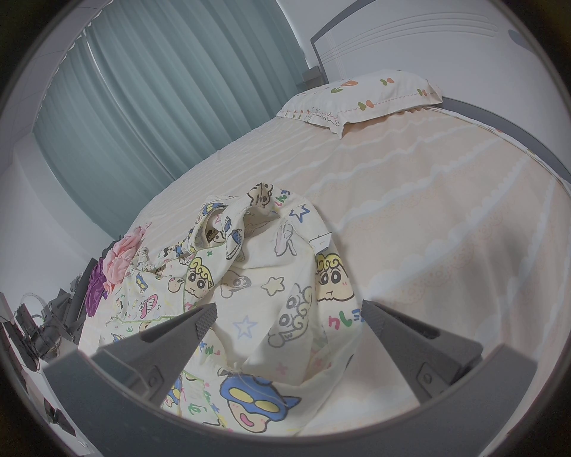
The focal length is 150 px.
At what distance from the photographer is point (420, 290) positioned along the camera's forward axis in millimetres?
87

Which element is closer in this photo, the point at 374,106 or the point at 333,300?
the point at 333,300

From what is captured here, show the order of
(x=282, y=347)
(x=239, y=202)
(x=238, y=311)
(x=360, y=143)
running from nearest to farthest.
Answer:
(x=282, y=347) < (x=238, y=311) < (x=239, y=202) < (x=360, y=143)

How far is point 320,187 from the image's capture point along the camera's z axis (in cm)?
21.1

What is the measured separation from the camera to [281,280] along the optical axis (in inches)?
5.60

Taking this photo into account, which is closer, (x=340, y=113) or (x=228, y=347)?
(x=228, y=347)

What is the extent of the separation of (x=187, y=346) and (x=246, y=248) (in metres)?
0.12

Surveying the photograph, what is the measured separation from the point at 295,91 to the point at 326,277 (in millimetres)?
1632

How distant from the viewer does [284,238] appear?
14.5cm

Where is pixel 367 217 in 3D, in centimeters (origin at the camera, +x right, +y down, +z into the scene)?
(8.6, -1.2, 14.9)

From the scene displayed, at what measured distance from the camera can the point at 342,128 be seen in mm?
280

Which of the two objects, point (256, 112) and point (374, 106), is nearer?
point (374, 106)

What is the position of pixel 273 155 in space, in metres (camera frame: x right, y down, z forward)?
(-0.031, -0.194, 0.385)

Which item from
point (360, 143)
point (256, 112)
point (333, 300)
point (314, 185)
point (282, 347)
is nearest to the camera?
point (282, 347)

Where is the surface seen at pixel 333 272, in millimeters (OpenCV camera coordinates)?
(37, 33, 113)

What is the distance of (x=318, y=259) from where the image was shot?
124mm

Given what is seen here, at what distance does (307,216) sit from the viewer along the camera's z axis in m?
0.16

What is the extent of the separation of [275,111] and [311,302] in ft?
5.19

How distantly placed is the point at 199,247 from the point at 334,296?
0.17 meters

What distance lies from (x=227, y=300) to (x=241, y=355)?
53mm

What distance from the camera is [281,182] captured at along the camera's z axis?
267 mm

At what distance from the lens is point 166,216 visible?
48.3 centimetres

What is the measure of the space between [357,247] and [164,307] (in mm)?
263
